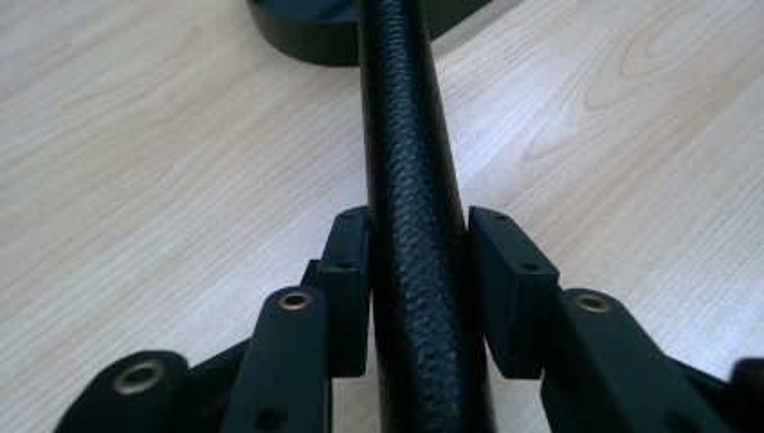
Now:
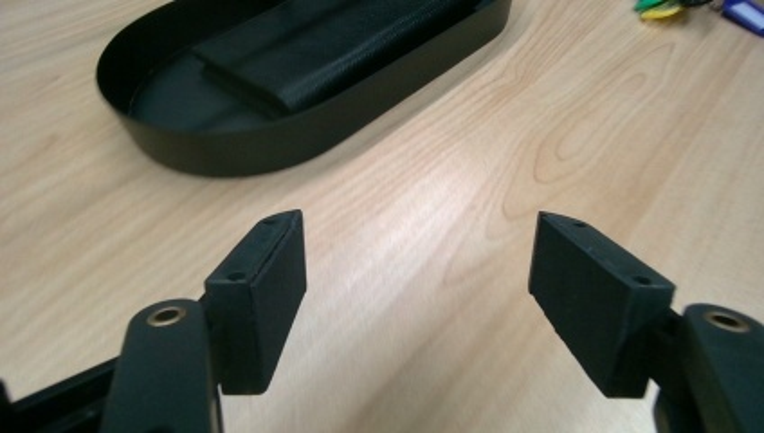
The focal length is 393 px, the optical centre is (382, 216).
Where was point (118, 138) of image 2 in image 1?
[247, 30]
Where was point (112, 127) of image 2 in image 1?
[242, 19]
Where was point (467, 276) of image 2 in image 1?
[546, 154]
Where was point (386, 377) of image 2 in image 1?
hidden
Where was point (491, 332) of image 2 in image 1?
[561, 197]
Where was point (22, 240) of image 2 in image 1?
[191, 111]
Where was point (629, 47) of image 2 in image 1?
out of view
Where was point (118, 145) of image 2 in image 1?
[248, 36]
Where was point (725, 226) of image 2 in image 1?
out of view
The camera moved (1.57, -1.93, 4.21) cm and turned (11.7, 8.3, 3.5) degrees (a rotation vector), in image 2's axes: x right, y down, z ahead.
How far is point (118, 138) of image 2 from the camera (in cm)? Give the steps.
Same point in image 1: (247, 30)
Lens distortion: small
Corrected for the turn = (247, 30) rotated by (-11.7, -8.3, -3.5) degrees = (183, 122)
Parallax in x = 183 - 118 = 65 px
Pixels from centre = 183 - 382 = -199 px
Depth = (focal length * move right - pixels from centre * move ahead) / parallax = (393 * 1.57 - (-199) * 4.21) / 65 = (617.01 - (-837.79)) / 65 = 1454.8 / 65 = 22.4 cm
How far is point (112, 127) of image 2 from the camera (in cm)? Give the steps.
Same point in image 1: (242, 19)
Lens distortion: small
Corrected for the turn = (242, 19) rotated by (-11.7, -8.3, -3.5) degrees = (178, 112)
Parallax in x = 178 - 112 = 66 px
Pixels from centre = 178 - 382 = -204 px
Depth = (focal length * move right - pixels from centre * move ahead) / parallax = (393 * 1.57 - (-204) * 4.21) / 66 = (617.01 - (-858.84)) / 66 = 1475.85 / 66 = 22.4 cm
